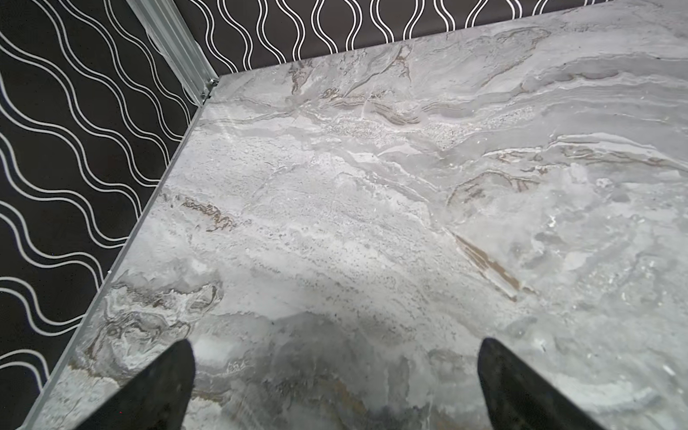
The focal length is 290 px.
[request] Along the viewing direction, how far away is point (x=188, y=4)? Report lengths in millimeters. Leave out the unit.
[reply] 378
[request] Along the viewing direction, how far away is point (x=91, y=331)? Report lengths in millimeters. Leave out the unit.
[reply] 218
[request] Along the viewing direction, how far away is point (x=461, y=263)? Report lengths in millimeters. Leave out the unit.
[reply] 190
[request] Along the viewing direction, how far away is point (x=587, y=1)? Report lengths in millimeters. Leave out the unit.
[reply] 352
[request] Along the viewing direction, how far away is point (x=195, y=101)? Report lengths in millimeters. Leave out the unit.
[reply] 447
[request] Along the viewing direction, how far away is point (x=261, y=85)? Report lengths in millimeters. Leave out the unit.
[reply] 371
